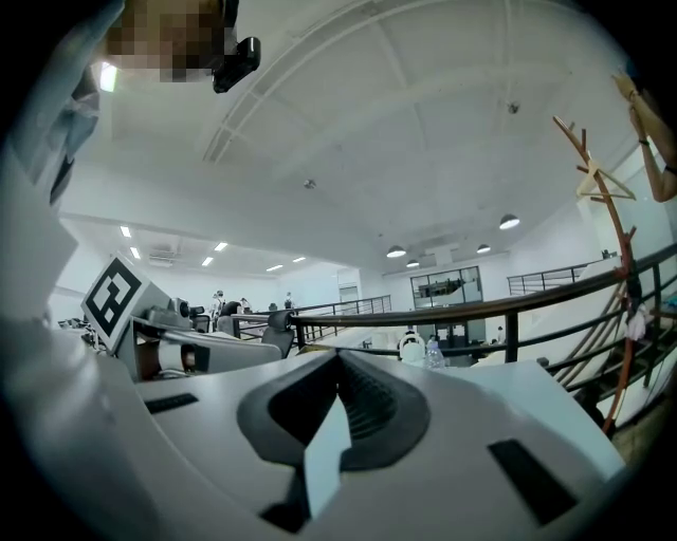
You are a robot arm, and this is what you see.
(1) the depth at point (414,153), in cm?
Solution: 248.4
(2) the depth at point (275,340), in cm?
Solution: 109.8
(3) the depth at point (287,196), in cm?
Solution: 308.2
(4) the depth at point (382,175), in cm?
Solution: 302.6
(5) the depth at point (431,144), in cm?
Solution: 223.7
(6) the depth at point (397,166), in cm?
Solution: 278.9
